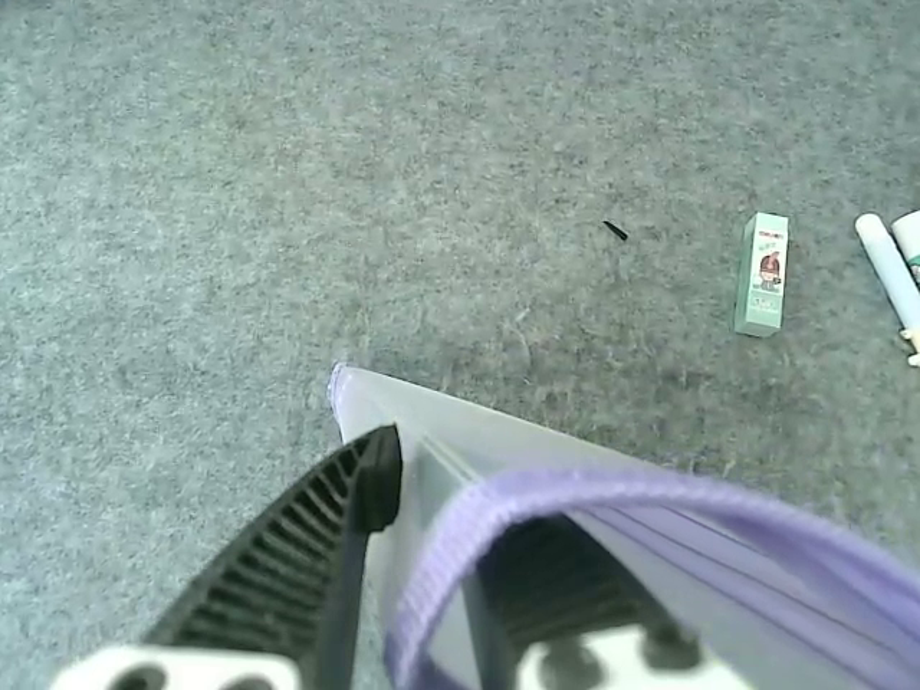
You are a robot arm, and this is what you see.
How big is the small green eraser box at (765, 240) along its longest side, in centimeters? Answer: 5.4 centimeters
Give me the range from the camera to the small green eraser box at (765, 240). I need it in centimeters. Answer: 29.1 centimeters
